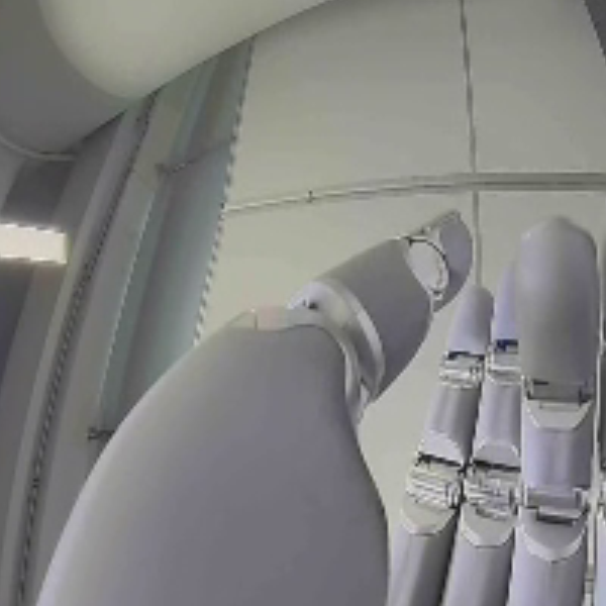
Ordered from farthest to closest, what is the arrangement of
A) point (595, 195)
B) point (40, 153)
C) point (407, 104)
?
point (40, 153)
point (407, 104)
point (595, 195)

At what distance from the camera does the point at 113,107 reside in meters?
1.637

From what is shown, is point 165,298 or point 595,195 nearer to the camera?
point 595,195

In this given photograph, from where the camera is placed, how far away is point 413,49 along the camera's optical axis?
1.347m

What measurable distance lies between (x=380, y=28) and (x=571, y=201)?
90.6 centimetres

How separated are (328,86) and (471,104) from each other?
1.710ft

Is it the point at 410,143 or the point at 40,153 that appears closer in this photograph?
the point at 410,143

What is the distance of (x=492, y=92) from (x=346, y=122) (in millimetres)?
472

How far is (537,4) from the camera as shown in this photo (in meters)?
1.206

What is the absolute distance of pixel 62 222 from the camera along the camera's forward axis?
1.625 m

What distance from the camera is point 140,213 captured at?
184.1 centimetres

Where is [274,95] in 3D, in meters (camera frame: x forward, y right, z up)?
(1.567, -0.121, 0.649)

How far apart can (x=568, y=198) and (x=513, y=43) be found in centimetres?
52.6

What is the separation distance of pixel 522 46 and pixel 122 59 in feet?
4.639

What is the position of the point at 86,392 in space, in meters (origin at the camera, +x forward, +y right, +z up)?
(1.489, -0.851, -0.248)

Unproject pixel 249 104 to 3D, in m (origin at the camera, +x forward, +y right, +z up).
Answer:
(1.609, -0.218, 0.636)

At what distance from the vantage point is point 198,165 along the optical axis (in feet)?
6.172

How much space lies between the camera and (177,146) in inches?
79.35

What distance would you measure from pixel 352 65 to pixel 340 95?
12.6 centimetres

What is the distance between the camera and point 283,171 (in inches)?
54.70

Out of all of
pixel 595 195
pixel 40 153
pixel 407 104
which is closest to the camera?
pixel 595 195

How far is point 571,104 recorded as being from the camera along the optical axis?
1022 mm

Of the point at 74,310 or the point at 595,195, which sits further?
the point at 74,310
